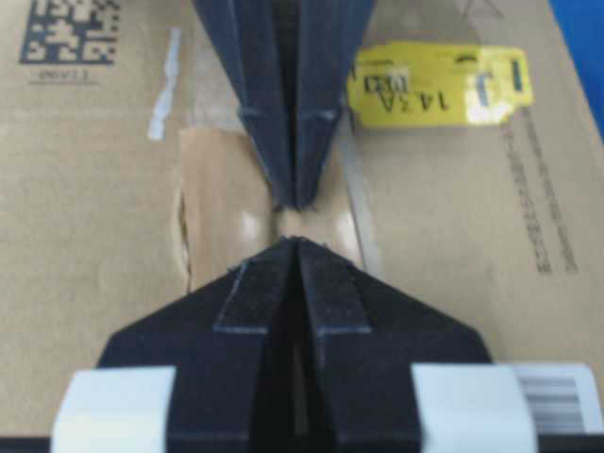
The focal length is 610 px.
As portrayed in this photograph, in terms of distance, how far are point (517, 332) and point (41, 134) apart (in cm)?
12.0

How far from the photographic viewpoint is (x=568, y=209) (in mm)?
149

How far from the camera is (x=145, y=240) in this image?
5.38 inches

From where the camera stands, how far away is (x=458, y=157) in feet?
0.507

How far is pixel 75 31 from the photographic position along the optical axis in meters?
0.162

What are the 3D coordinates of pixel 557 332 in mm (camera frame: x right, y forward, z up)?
(58, 135, -22)

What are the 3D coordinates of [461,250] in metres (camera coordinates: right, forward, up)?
(0.039, 0.143, -0.004)

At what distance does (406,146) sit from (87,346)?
0.292 ft

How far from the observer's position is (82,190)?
5.56 inches

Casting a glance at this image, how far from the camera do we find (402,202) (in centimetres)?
14.8

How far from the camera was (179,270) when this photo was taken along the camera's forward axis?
0.153m

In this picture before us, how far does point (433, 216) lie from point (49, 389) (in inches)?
3.65

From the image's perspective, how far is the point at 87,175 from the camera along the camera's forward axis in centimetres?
14.3

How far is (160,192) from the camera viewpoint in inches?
5.59

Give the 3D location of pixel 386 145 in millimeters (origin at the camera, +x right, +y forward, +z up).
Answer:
(23, 155, 22)

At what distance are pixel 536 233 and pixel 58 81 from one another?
0.124 meters

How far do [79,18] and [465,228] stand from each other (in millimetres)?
115
